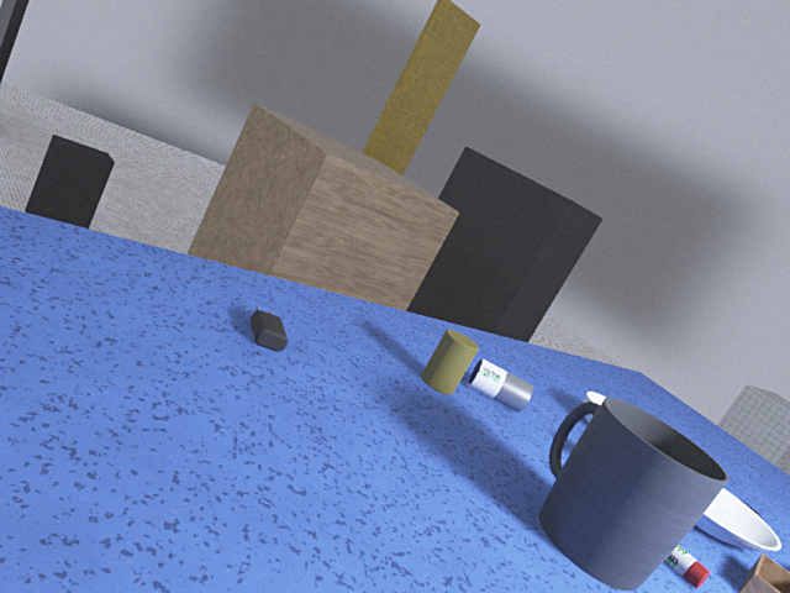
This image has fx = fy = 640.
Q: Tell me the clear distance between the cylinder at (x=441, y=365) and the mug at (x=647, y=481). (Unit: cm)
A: 12.0 centimetres.
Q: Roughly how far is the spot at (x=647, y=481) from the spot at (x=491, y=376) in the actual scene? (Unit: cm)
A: 26.2 centimetres.
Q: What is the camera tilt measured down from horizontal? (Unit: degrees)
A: 13 degrees.
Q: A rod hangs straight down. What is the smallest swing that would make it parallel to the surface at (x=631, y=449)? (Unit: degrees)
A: 0 degrees.
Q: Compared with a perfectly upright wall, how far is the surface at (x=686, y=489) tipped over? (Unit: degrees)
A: 0 degrees.
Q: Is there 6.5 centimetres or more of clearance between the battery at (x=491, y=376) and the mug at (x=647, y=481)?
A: Yes.
